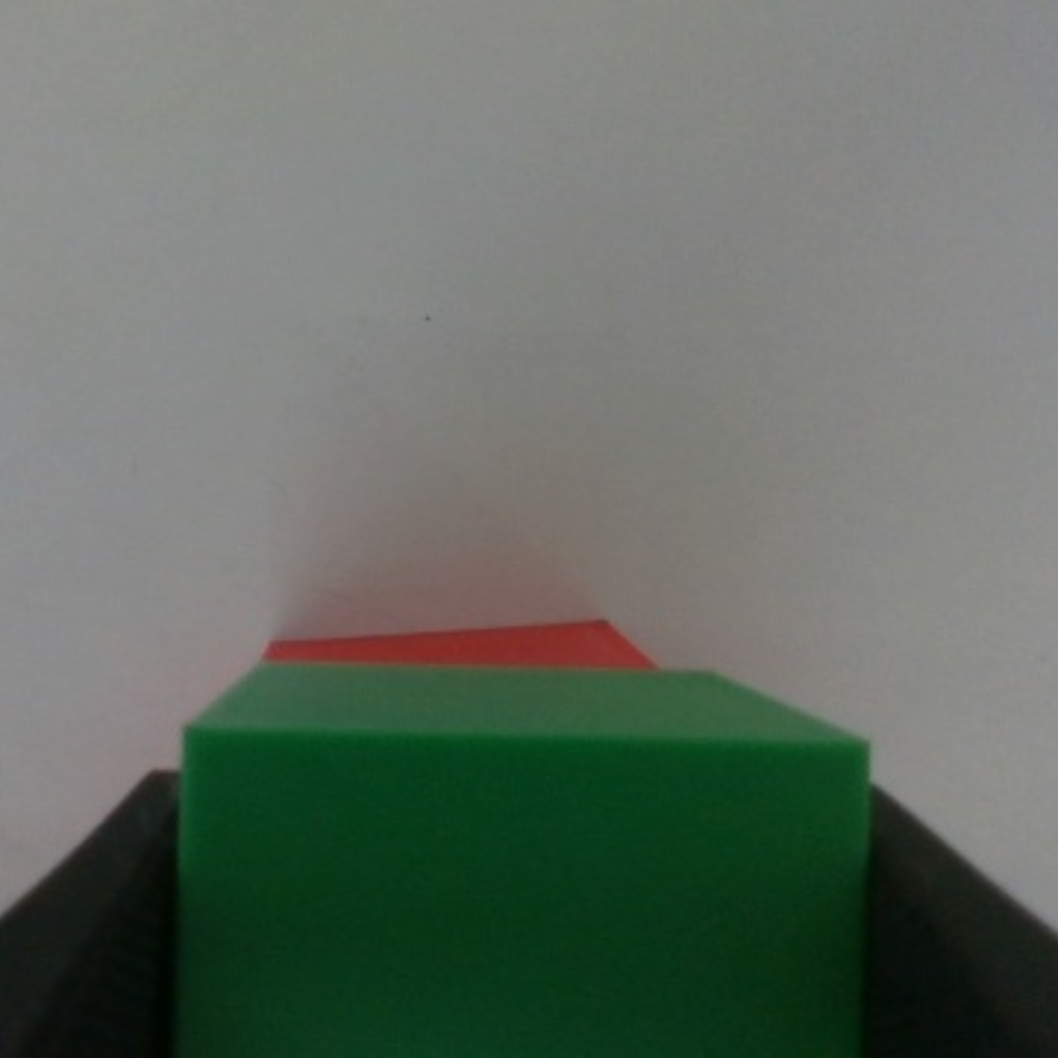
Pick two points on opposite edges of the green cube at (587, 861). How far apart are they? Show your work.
Actual size ≈ 5.3 cm
Edges: (180, 861), (865, 861)
Apparent size = 865 - 180 = 685 px
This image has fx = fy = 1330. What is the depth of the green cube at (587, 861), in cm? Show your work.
Depth = focal length · actual size / apparent size = 1330 · 5.3 / 685 = 10.3 cm
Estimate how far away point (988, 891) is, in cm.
9.7
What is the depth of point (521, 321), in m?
0.191
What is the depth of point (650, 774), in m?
0.105
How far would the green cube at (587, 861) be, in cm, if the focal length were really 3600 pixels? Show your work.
Depth = focal length · actual size / apparent size = 3600 · 5.3 / 685 = 27.9 cm
